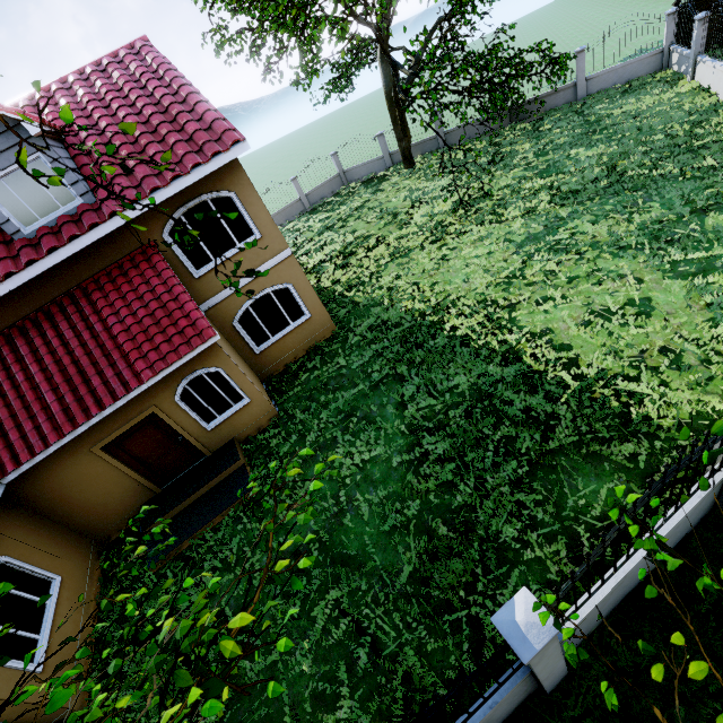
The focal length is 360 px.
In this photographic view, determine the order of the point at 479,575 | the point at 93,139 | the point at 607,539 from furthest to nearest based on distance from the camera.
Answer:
the point at 93,139 → the point at 479,575 → the point at 607,539

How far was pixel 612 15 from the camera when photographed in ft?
108

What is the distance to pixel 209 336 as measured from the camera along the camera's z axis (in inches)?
339

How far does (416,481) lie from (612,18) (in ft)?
151

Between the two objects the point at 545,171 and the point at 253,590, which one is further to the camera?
the point at 545,171

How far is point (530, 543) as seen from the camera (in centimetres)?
619

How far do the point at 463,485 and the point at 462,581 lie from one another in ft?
5.56

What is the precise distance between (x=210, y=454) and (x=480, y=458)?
7.40m

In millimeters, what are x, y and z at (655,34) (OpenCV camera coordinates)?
(19245, -21387, 23641)

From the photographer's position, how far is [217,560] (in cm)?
811

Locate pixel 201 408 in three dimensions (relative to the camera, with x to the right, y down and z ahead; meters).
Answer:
(-4.28, 1.25, 9.67)

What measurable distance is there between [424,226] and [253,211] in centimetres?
880

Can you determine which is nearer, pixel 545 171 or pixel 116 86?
pixel 116 86

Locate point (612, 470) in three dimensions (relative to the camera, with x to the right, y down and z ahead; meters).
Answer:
(4.49, 1.95, 6.45)

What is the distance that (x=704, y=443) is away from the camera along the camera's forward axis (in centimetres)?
383

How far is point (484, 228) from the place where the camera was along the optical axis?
45.6 ft

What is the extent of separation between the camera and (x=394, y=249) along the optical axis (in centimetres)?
1591

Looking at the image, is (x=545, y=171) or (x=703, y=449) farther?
(x=545, y=171)

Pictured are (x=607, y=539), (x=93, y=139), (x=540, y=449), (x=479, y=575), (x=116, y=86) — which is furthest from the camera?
(x=116, y=86)

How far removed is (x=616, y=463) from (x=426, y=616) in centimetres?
428

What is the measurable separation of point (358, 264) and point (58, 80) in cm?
1112

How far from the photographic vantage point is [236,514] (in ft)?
28.9

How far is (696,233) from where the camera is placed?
945cm
